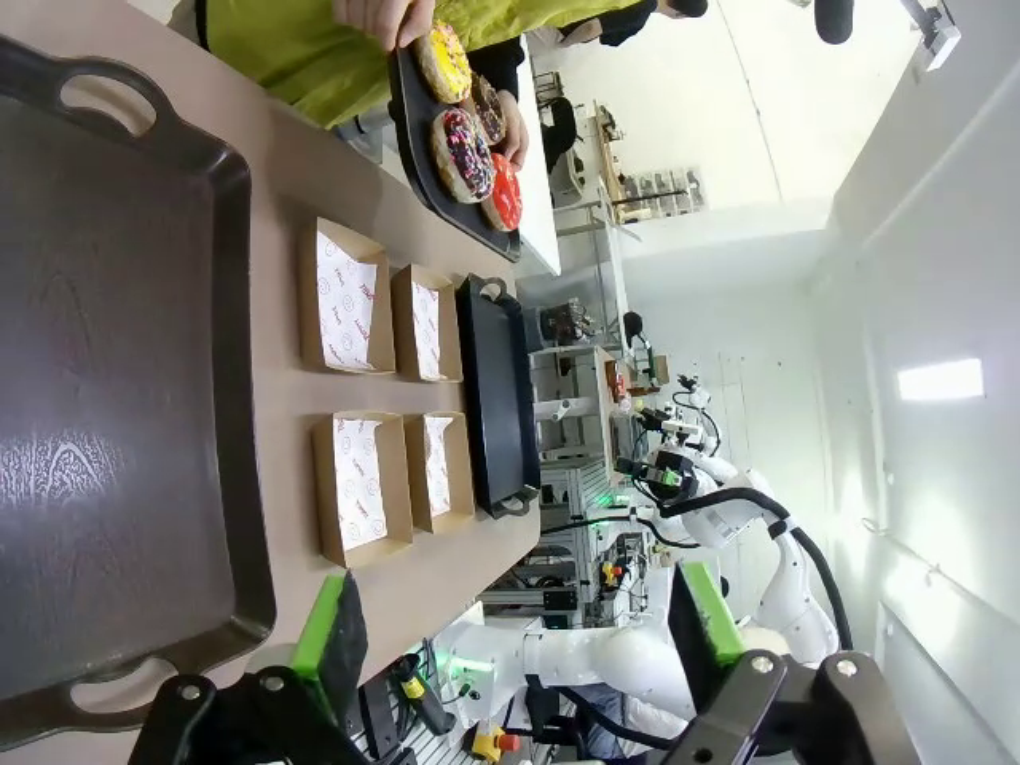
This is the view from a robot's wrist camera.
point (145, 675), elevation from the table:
0 millimetres
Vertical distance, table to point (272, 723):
259 millimetres
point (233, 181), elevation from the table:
19 millimetres
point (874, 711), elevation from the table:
364 millimetres
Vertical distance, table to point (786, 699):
348 millimetres
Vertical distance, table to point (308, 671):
258 millimetres
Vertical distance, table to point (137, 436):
0 millimetres
